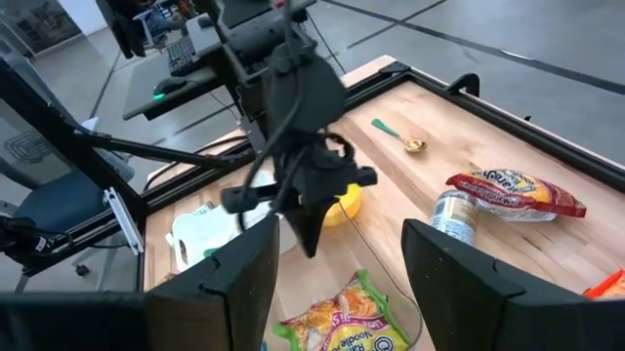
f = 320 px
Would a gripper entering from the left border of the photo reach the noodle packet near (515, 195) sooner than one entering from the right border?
no
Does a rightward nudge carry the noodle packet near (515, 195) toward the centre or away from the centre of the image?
away from the centre
